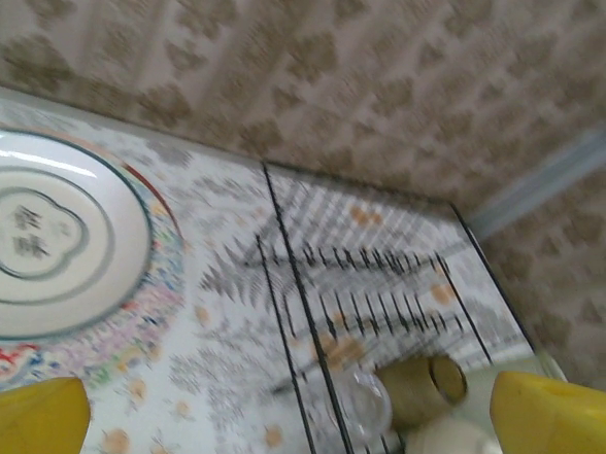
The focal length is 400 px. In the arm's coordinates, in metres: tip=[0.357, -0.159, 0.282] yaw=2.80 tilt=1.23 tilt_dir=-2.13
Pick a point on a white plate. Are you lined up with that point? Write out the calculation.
White plate: pixel (51, 232)
Where the gripper would land if it went straight down: below the image
Offset right in the image ≈ -0.090 m
Offset up in the image ≈ 0.200 m
Image right, in the arm's axes = (cos(yaw), sin(yaw)) = (cos(2.80), sin(2.80)) = (-0.942, 0.335)
Image up, in the arm's axes = (-sin(yaw), cos(yaw)) = (-0.335, -0.942)
Move = offset right × image right + offset up × image up = -0.090 × (-0.942, 0.335) + 0.200 × (-0.335, -0.942) = (0.018, -0.219) m
Goal = tip + move = (0.357, -0.159) + (0.018, -0.219) = (0.375, -0.378) m
Length of the move = √(0.018² + (-0.219)²) = 0.220 m
Lined up (within 0.02 m)? 0.220 ≥ 0.02, so no
